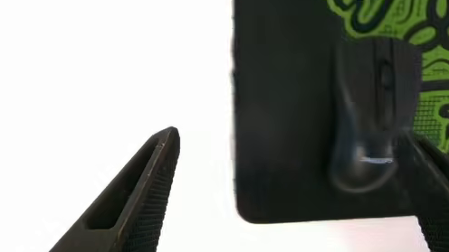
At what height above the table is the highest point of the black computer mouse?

0.017 m.

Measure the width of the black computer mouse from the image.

0.052 m.

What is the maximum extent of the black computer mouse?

0.113 m.

